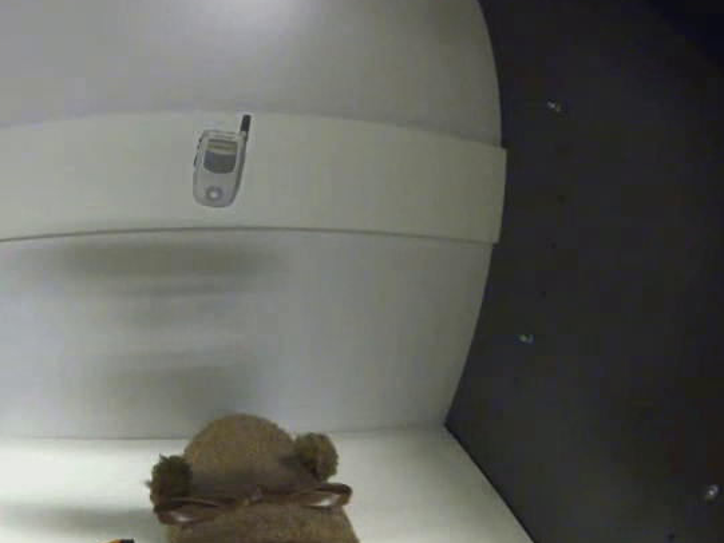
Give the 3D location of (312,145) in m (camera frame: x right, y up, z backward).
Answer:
(-0.022, 0.080, -0.233)

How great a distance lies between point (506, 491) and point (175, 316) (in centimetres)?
23.8

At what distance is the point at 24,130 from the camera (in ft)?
0.57

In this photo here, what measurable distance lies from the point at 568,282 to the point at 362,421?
17.4cm

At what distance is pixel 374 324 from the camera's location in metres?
0.27

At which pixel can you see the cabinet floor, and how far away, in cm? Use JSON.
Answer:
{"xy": [32, 506], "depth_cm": 15.2}

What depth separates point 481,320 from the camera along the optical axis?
296 millimetres

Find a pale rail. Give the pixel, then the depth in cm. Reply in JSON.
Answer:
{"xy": [353, 178], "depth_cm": 24.5}

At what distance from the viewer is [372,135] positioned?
0.797ft

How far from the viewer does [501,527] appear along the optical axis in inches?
7.97

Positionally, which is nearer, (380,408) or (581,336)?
(581,336)

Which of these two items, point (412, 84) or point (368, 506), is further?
point (412, 84)

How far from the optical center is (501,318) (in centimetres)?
27.6

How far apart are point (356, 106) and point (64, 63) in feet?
0.53

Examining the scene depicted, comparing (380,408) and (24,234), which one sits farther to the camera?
(380,408)

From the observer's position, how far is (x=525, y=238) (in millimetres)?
259

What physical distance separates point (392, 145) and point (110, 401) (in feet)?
0.81

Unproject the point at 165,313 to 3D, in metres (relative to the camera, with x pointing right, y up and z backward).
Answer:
(-0.108, -0.025, -0.225)

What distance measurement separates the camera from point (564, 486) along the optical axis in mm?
196
